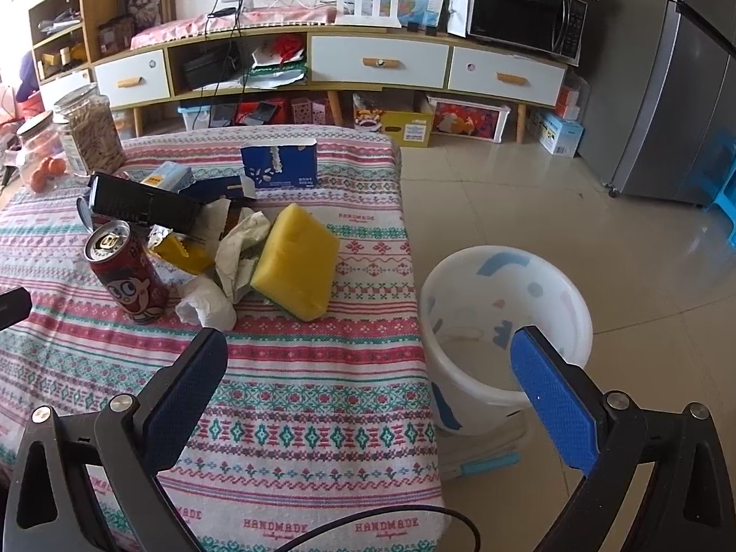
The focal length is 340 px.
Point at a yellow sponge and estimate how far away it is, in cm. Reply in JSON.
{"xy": [293, 274], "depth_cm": 25.1}
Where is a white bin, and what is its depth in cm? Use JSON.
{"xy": [483, 293], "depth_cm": 41.2}
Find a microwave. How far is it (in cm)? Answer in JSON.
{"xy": [498, 7], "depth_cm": 88.5}
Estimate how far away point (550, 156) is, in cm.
126.3
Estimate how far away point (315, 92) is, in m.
1.259
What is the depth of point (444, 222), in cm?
89.2
